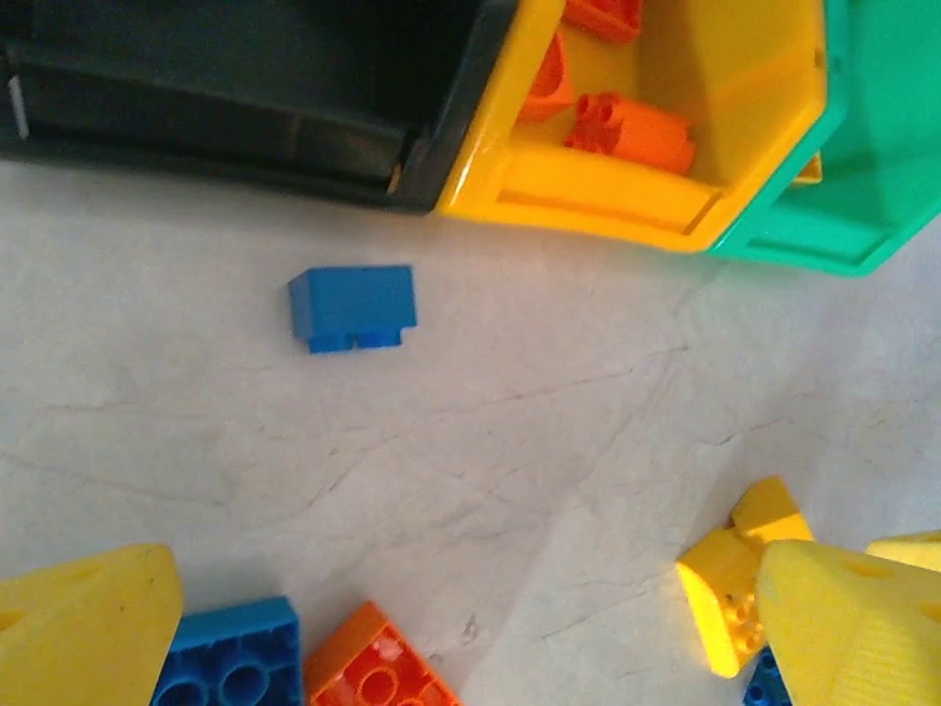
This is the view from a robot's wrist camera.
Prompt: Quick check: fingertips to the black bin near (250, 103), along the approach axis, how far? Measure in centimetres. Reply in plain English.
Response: Looking down the gripper's axis, the fingertips are behind the black bin near (250, 103) by 8.8 centimetres.

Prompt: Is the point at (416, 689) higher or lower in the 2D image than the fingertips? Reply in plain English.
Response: The point at (416, 689) is lower in the 2D image.

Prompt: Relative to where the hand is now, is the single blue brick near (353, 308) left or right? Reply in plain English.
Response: Relative to the gripper, the single blue brick near (353, 308) is on the left.

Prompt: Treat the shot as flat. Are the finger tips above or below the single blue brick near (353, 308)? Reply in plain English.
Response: The finger tips appear below the single blue brick near (353, 308) in the shot.

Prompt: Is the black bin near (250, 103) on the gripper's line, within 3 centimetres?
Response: No

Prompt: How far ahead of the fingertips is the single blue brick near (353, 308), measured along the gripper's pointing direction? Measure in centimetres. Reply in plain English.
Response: Along where the gripper points, the separation between its tips and the single blue brick near (353, 308) is 8.9 centimetres.

